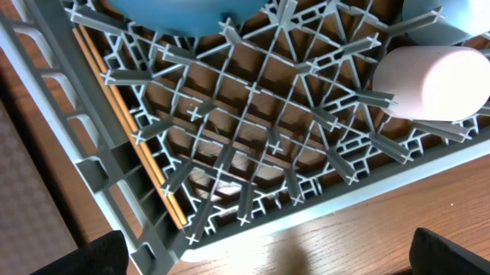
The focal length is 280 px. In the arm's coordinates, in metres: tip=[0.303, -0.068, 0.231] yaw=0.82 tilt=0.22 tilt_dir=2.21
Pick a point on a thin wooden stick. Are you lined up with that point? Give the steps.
Thin wooden stick: at (112, 94)
Going straight down, the gripper lands at: (263, 138)
Error right in the image ≈ -0.160 m
Error up in the image ≈ 0.051 m
Image right, in the arm's axes = (cos(yaw), sin(yaw)) = (cos(0.82), sin(0.82)) = (0.682, 0.731)
Image up, in the arm's axes = (-sin(yaw), cos(yaw)) = (-0.731, 0.682)
Move = error right × image right + error up × image up = -0.160 × (0.682, 0.731) + 0.051 × (-0.731, 0.682) = (-0.146, -0.082) m
Goal = tip + move = (0.303, -0.068) + (-0.146, -0.082) = (0.157, -0.150) m
Length of the move = √((-0.146)² + (-0.082)²) = 0.167 m
Lined up (within 0.02 m)? 0.167 ≥ 0.02, so no
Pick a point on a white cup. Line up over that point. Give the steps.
White cup: at (438, 77)
Going straight down, the gripper lands at: (263, 138)
Error right in the image ≈ 0.135 m
Error up in the image ≈ 0.066 m
Image right, in the arm's axes = (cos(yaw), sin(yaw)) = (cos(0.82), sin(0.82)) = (0.682, 0.731)
Image up, in the arm's axes = (-sin(yaw), cos(yaw)) = (-0.731, 0.682)
Move = error right × image right + error up × image up = 0.135 × (0.682, 0.731) + 0.066 × (-0.731, 0.682) = (0.044, 0.144) m
Goal = tip + move = (0.303, -0.068) + (0.044, 0.144) = (0.347, 0.076) m
Length of the move = √(0.044² + 0.144²) = 0.151 m
Lined up already (within 0.02 m)? 0.151 ≥ 0.02, so no
